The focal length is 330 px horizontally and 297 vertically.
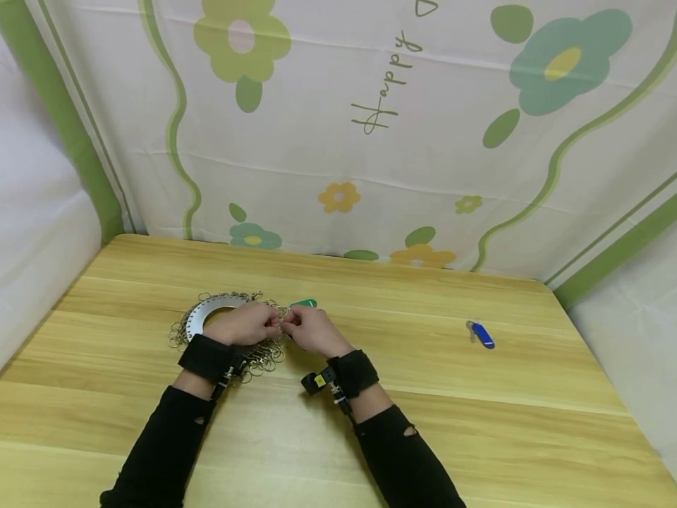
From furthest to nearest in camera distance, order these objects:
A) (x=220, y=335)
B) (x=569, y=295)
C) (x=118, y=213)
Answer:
1. (x=569, y=295)
2. (x=118, y=213)
3. (x=220, y=335)

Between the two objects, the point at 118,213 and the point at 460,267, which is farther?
the point at 460,267

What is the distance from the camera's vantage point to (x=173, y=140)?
53.2cm

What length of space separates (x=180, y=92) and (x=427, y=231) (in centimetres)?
52.6

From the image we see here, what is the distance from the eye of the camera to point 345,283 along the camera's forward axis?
0.70m

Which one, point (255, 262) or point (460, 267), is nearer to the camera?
point (255, 262)

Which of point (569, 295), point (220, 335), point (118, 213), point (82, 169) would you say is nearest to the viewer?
point (220, 335)

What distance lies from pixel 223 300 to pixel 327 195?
295mm

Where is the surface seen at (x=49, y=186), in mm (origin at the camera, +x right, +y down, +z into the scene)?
(-434, -112, 441)

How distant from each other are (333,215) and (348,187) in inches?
3.14

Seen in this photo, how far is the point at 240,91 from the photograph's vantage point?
18.00 inches

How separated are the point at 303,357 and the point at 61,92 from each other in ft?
1.97

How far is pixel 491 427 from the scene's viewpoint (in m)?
0.53

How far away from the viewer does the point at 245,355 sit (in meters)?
0.52

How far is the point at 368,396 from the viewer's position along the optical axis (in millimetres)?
433

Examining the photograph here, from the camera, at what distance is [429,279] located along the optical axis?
0.75 metres

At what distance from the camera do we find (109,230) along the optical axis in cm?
65.2

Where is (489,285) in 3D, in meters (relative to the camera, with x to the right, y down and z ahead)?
(0.326, 0.077, 0.765)

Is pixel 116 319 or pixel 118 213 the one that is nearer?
pixel 116 319

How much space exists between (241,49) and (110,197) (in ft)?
1.42

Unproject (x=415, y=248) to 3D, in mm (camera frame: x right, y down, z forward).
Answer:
(164, -14, 738)

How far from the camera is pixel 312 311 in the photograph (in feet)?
1.67

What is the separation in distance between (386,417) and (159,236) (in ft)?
2.00
